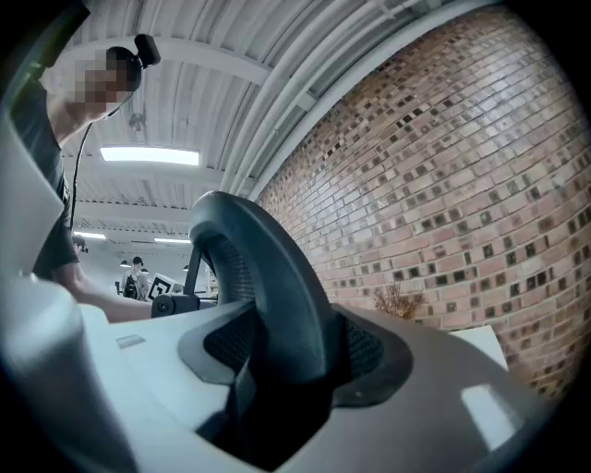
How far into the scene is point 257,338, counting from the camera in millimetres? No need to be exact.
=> ~86 millimeters
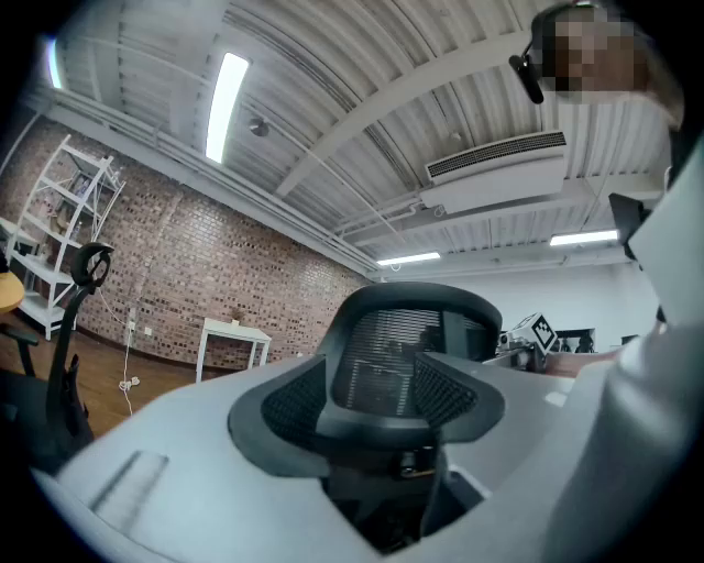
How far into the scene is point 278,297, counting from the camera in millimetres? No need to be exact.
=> ~2953 millimeters
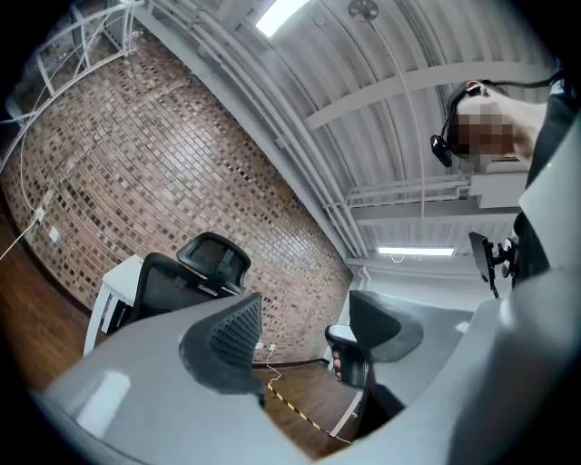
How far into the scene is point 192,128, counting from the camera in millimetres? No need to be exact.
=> ~1303 millimeters
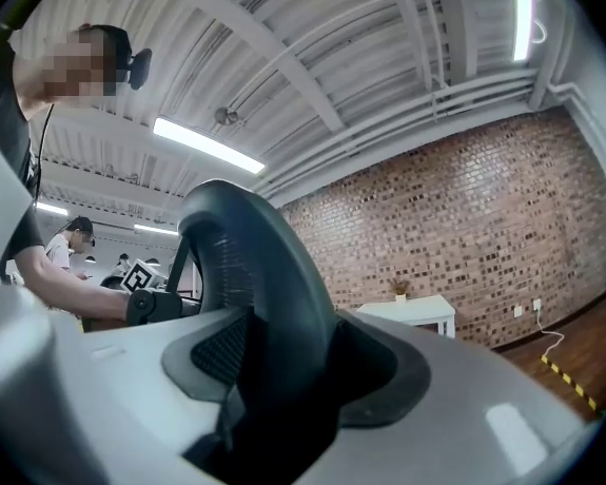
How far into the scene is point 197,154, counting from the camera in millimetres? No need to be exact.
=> ~1980 millimeters
